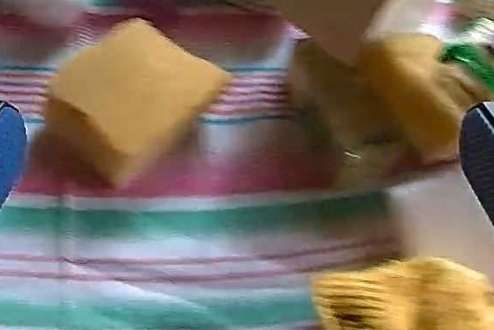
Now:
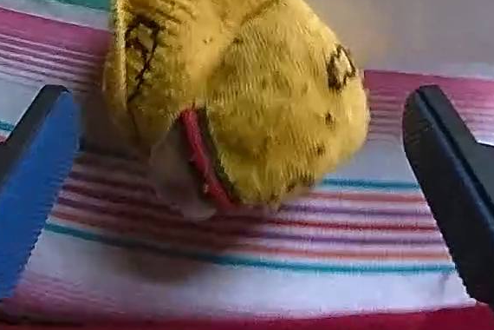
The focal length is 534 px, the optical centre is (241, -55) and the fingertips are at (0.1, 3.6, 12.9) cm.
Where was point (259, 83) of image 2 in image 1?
[461, 321]
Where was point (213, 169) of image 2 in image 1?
out of view
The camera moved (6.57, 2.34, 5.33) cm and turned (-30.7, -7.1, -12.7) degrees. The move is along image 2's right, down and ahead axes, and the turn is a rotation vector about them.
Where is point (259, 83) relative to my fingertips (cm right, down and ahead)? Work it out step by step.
Same point in image 1: (461, 321)
Lens distortion: too large to triangulate
Depth by eye ≈ 12.0 cm
Right of the camera = (x - centre x) · depth / focal length = (259 - 241) · 12.0 / 534 = 0.4 cm
Down from the camera = (y - centre y) · depth / focal length = (83 - (-55)) · 12.0 / 534 = 3.1 cm
From the fingertips = (right, down, depth) - fingertips = (0.4, 3.1, 12.0) - (0.1, 3.6, 12.9) = (0.3, -0.5, -0.9) cm
Would closing now pinch that exact spot? yes
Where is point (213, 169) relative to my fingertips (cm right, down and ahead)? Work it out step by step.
Same point in image 1: out of view, so can't triangulate
Depth by eye ≈ 11.6 cm
Right of the camera ≈ -0.6 cm
Down from the camera ≈ 5.2 cm
From the fingertips = (right, down, depth) - fingertips = (-0.6, 5.2, 11.6) - (0.1, 3.6, 12.9) = (-0.7, 1.6, -1.3) cm
Would closing now pinch that exact spot? maybe
